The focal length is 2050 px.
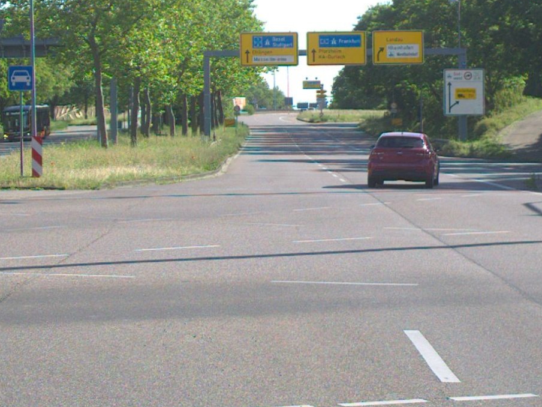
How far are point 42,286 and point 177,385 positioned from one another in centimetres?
730

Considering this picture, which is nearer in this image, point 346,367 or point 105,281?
point 346,367

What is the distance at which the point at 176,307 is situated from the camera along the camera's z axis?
692 inches

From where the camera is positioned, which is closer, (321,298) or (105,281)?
(321,298)

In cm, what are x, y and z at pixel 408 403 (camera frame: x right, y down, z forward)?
(79, 114, 1187)

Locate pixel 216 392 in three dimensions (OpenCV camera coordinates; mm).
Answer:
(-323, 1112, 12215)

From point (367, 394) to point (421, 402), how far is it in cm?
40

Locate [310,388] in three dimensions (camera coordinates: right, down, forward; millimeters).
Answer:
(240, 1103, 12408)

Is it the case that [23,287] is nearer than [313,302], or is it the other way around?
[313,302]

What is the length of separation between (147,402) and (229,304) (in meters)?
6.27

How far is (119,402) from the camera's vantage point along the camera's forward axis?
38.5 ft

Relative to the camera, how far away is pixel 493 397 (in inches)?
480

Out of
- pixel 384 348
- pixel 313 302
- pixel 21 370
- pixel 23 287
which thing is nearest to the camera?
pixel 21 370

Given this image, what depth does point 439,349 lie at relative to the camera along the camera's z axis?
1447 centimetres

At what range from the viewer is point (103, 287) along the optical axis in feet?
64.0

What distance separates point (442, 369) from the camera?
13.2 m

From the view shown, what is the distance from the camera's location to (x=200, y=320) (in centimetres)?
1644

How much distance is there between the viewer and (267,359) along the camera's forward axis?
1383 centimetres

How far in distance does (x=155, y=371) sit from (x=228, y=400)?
4.32ft

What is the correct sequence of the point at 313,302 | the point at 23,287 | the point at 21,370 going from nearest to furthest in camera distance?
the point at 21,370, the point at 313,302, the point at 23,287

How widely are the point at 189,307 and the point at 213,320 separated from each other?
3.57 feet

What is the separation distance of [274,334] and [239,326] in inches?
21.8

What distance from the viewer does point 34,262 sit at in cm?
2321
